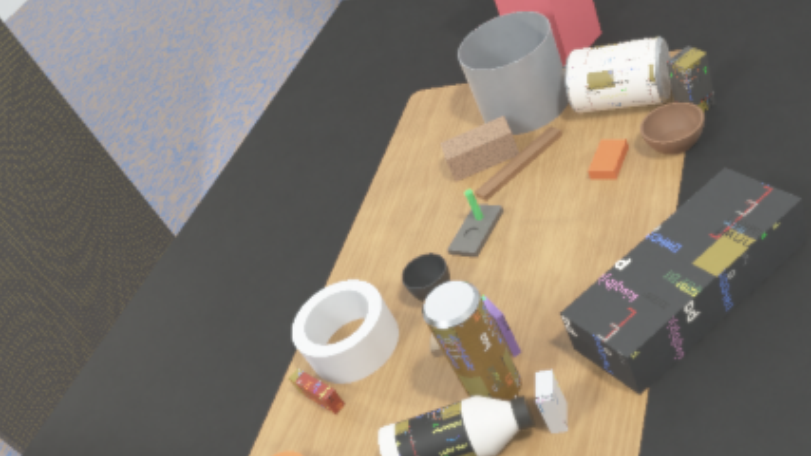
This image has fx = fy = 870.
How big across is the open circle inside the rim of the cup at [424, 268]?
About 0.05 metres
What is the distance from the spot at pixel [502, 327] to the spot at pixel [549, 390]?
About 0.10 metres
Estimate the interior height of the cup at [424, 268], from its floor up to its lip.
About 0.04 metres
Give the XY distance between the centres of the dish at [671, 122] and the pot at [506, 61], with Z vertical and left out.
About 0.23 metres
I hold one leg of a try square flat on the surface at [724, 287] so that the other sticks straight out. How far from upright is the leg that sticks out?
About 90 deg
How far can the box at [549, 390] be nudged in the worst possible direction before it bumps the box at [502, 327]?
About 0.07 metres
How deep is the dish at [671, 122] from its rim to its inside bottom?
About 0.03 metres
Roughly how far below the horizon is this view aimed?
About 38 deg
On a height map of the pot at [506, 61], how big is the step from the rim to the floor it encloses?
About 0.09 metres
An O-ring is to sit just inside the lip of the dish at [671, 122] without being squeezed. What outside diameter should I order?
About 0.06 metres
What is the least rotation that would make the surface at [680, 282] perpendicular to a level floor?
About 90 deg
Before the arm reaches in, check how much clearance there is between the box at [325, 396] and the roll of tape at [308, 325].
About 0.01 metres
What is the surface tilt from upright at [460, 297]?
About 89 deg
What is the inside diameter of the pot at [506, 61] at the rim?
About 0.11 metres
